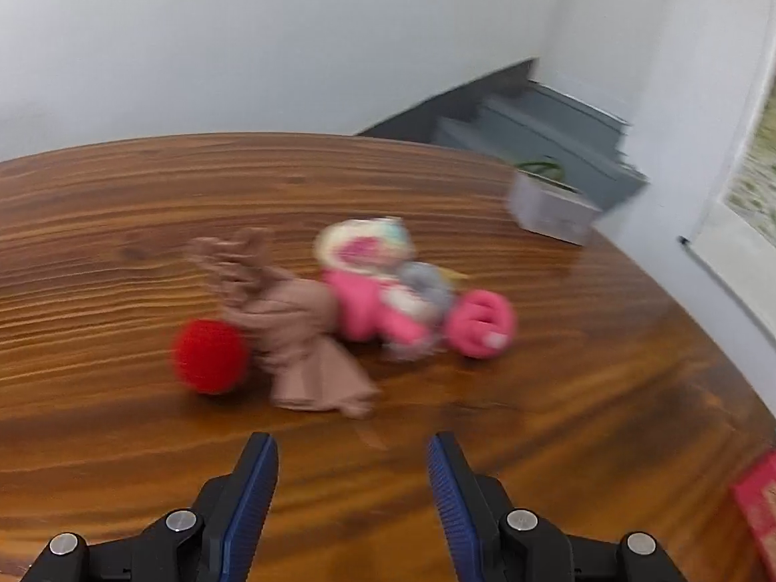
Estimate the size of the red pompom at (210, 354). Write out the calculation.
True size ≈ 4.0 cm
Endpoints: (210, 319), (210, 394)
Size in the image = 394 − 319 = 75 px
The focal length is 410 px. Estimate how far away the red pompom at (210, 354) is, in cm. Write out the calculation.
Distance = focal length × true size ÷ size in the image = 410 × 4.0 ÷ 75 = 21.9 cm
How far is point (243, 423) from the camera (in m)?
0.21
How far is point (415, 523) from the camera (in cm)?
18.8
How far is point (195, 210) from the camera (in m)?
0.37
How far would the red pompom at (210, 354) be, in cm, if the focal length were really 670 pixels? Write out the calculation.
Distance = focal length × true size ÷ size in the image = 670 × 4.0 ÷ 75 = 35.7 cm
